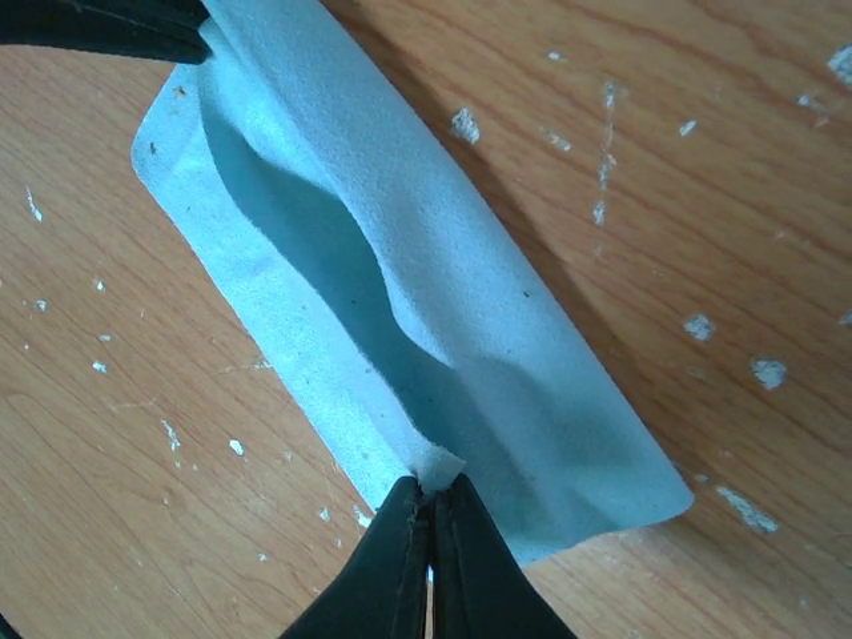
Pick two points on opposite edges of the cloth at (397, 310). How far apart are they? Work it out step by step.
Actual size ~ 12.3 cm
Opposite edges: (200, 32), (565, 548)
Size in the image = sqrt((565 - 200)**2 + (548 - 32)**2) = 632 px
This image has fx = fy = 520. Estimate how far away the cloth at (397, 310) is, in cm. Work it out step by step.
Distance from the camera = focal length * actual size / size in the image = 520 * 12.3 / 632 = 10.1 cm
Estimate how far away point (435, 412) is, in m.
0.10
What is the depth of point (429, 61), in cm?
9.3
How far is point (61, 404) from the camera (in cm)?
17.5
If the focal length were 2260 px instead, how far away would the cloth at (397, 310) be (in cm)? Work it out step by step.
Distance from the camera = focal length * actual size / size in the image = 2260 * 12.3 / 632 = 44.0 cm
